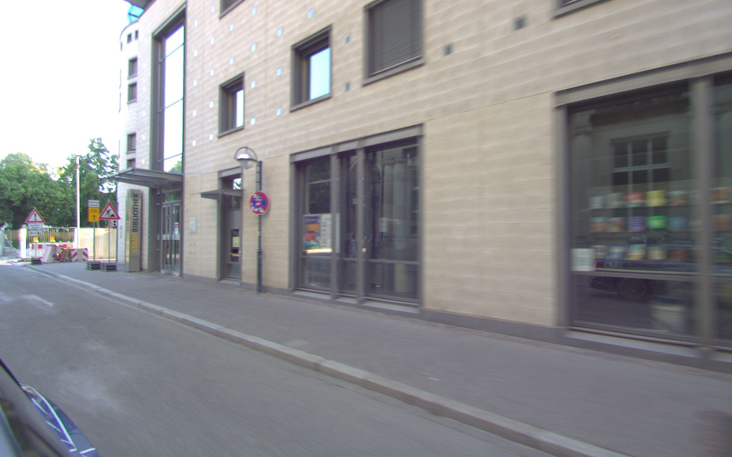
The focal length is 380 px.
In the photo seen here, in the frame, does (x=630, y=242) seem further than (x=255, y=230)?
No

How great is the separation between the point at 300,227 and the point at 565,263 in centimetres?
588

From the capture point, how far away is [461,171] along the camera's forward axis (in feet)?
20.4

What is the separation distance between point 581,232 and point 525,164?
46.8 inches

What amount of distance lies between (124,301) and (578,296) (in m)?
9.78

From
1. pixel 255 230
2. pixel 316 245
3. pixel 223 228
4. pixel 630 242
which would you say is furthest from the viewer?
pixel 223 228

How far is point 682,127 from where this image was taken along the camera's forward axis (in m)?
5.78

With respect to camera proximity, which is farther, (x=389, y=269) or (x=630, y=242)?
(x=389, y=269)

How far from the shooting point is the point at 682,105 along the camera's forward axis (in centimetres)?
559

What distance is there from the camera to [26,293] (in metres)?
10.5

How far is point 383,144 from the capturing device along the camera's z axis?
7.52 m

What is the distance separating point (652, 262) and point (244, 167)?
8457 millimetres

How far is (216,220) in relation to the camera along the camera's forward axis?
11641 millimetres

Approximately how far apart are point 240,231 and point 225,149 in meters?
2.52

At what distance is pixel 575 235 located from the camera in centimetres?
533

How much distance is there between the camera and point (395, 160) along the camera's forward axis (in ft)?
29.7

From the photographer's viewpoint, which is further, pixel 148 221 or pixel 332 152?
pixel 148 221

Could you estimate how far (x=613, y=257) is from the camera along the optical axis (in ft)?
17.0

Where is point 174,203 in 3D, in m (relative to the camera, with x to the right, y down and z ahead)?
(-7.21, -0.92, 14.33)

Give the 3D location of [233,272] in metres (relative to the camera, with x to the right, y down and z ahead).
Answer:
(-4.09, 1.32, 11.82)

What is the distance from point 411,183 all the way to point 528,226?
412cm

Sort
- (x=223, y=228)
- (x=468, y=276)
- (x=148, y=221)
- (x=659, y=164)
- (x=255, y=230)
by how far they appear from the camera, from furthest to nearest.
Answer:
1. (x=148, y=221)
2. (x=223, y=228)
3. (x=255, y=230)
4. (x=659, y=164)
5. (x=468, y=276)

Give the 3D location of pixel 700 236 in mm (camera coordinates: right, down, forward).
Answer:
(4038, 98, 4700)
